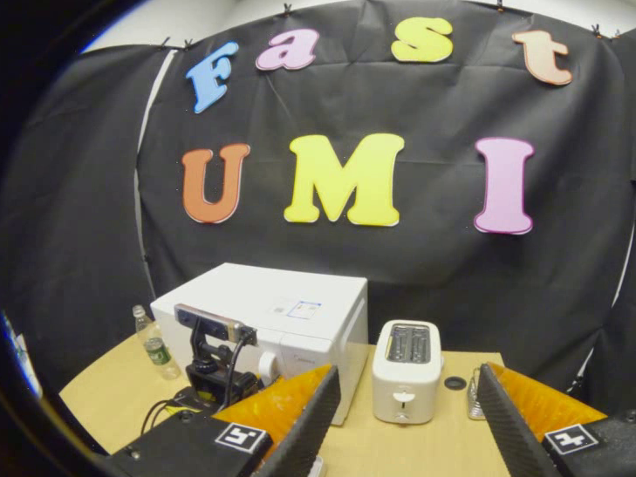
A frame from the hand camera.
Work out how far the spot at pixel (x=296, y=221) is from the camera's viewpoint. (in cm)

Roughly 90.8 cm

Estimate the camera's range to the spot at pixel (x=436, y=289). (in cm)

Roughly 74.2 cm

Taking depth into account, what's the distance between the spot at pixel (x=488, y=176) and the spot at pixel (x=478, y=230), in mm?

Roughly 178 mm

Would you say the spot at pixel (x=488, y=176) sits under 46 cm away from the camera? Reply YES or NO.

NO

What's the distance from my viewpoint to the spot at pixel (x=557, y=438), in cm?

Roughly 3.9 cm

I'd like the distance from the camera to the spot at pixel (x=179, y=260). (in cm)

Roughly 110.3 cm

